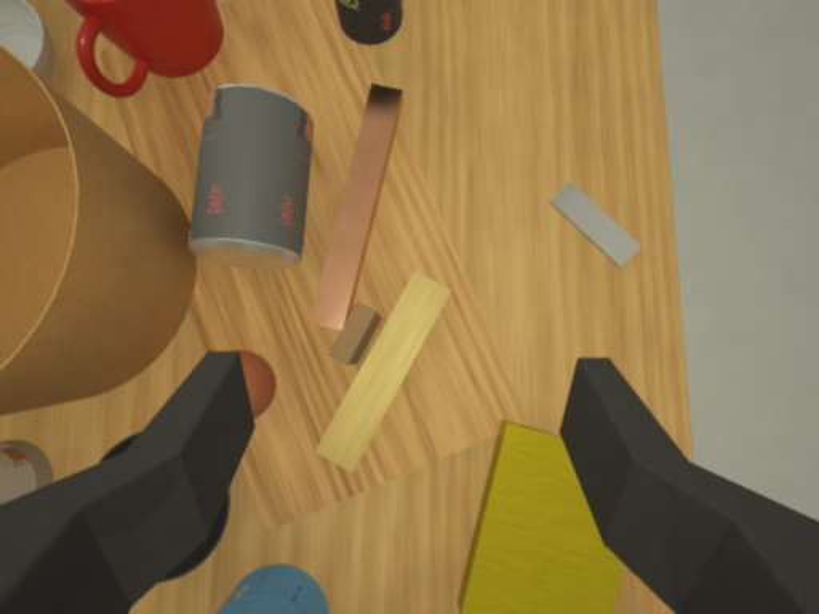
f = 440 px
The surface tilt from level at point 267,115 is 27°.
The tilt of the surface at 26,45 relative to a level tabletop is 0°.
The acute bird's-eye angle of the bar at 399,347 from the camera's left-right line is 61°.
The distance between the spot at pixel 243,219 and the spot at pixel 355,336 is 100 mm.
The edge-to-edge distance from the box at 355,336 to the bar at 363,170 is 5 mm.
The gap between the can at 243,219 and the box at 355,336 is 53 mm.
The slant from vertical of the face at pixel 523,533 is 90°.
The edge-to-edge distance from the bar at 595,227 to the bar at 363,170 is 131 mm.
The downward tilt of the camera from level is 83°.
